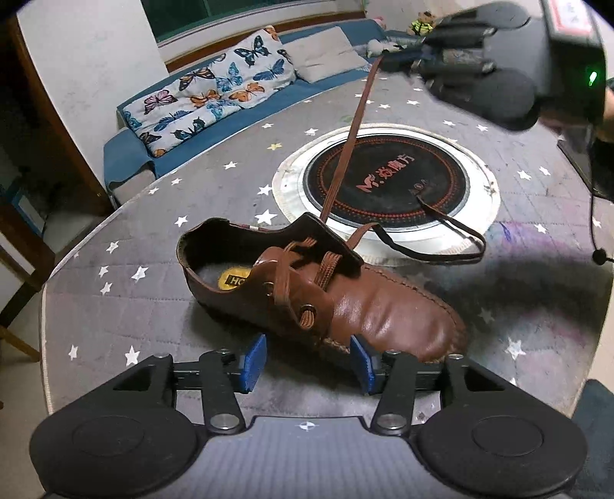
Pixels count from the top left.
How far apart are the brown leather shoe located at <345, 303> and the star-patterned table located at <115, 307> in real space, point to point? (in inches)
12.2 inches.
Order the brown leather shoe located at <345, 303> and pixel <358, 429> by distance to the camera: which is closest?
Pixel <358, 429>.
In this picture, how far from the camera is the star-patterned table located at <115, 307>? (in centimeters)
31.6 centimeters.
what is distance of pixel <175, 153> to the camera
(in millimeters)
1308 millimeters.
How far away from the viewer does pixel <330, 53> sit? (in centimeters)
166.6 centimeters.
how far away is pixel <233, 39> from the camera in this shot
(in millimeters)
1648 millimeters.
